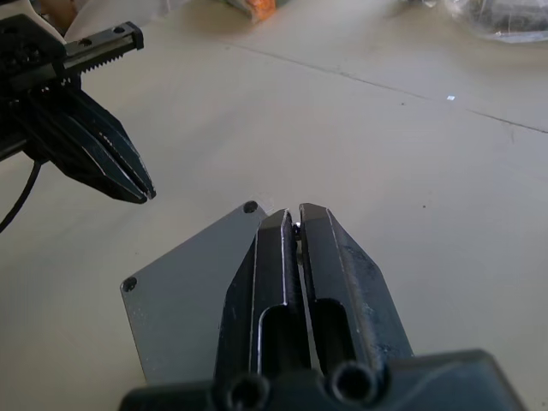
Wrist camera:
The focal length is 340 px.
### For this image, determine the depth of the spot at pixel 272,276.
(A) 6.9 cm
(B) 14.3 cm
(A)

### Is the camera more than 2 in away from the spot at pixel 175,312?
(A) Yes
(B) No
(A)

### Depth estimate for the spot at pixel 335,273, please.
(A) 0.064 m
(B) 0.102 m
(A)

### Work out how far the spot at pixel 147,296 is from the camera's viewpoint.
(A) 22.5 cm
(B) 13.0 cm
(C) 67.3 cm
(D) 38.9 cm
(B)

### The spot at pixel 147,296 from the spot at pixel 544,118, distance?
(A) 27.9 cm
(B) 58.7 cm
(A)

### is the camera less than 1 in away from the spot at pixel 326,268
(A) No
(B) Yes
(A)

